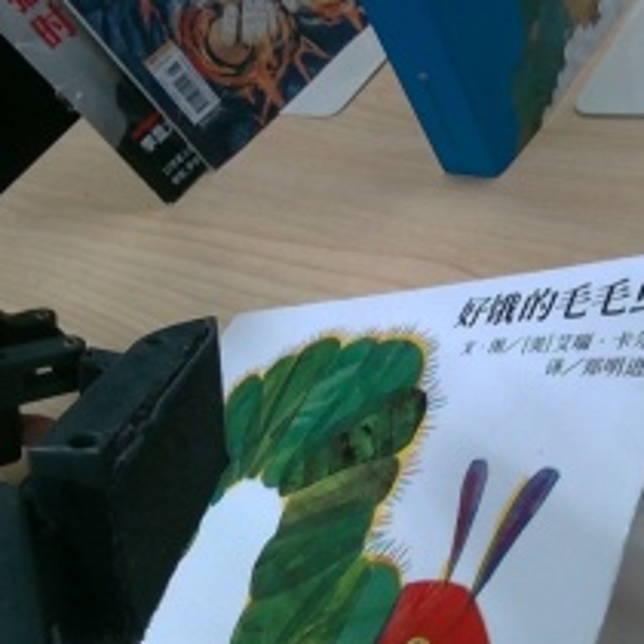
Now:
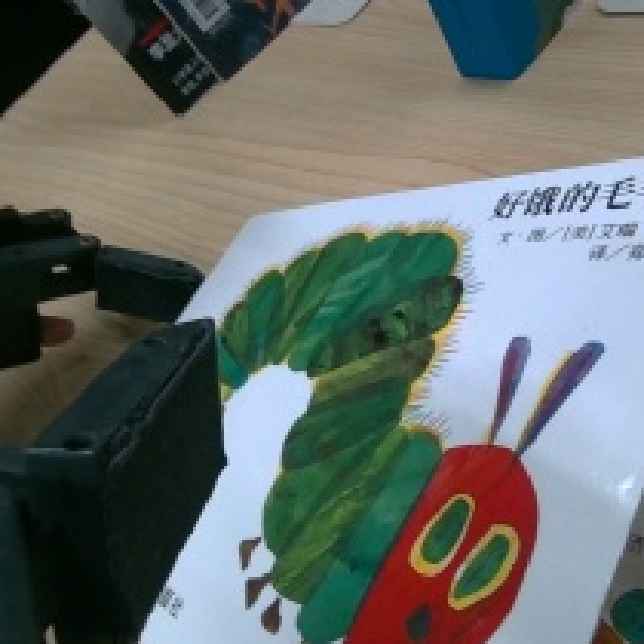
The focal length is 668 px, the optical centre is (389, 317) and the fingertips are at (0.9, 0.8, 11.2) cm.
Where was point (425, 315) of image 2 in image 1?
[391, 430]
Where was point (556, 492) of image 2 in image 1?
[510, 641]
